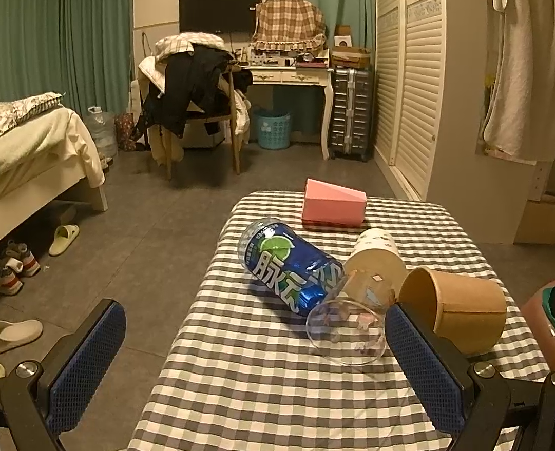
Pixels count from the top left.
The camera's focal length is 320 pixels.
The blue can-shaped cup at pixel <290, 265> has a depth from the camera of 29 cm.
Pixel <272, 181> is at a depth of 195 cm.
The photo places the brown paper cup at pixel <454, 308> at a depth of 21 cm.
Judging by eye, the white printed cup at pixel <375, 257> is 30 cm from the camera.
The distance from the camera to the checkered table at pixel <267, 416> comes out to 21 cm.
